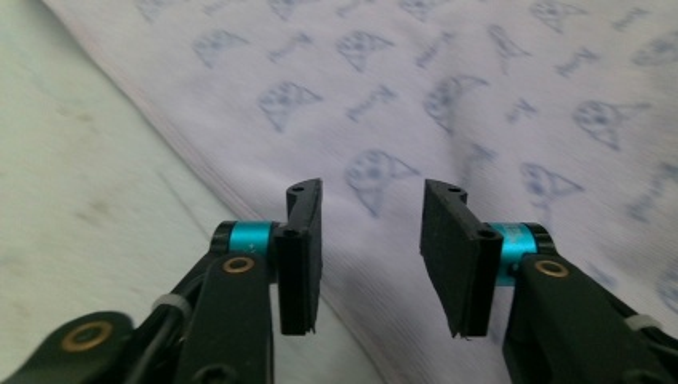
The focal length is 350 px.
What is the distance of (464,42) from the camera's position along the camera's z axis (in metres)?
0.190

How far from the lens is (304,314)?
0.077 metres

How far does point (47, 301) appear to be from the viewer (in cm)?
12.2

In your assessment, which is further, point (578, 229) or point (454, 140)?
point (454, 140)

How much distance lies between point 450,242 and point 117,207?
0.131m

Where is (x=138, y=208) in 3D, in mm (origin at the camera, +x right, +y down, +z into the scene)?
(-82, 7, 141)

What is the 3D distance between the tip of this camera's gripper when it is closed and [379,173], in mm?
38

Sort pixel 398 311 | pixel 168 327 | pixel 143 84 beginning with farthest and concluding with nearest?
pixel 143 84
pixel 398 311
pixel 168 327

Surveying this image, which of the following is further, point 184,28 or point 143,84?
point 184,28

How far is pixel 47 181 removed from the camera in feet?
0.487

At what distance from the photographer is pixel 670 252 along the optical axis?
126 millimetres

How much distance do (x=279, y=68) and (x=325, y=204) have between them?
8.5 centimetres

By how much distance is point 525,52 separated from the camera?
185 millimetres

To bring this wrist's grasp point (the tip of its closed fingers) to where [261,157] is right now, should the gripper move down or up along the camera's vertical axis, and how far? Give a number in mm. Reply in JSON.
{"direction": "up", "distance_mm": 21}

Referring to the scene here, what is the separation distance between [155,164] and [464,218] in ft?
0.434

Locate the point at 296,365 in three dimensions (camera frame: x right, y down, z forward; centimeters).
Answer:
(-1.3, 5.6, 11.1)

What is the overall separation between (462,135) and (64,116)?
0.190m

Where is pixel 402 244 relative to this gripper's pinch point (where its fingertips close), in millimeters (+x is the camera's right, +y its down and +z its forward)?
(14, 13, 18)

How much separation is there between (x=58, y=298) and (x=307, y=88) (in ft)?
0.438

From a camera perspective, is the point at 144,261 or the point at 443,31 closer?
the point at 144,261

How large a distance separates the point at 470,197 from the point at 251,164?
0.093 m

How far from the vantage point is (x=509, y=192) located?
141 mm

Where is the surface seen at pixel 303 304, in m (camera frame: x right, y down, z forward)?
(-0.008, 0.025, 0.076)

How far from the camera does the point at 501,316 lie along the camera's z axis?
0.316 feet

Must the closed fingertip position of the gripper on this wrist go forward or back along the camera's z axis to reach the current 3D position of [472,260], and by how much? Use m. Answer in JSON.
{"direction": "back", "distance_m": 0.041}

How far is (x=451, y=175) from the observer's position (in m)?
0.146

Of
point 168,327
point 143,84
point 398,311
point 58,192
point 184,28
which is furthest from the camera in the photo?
point 184,28
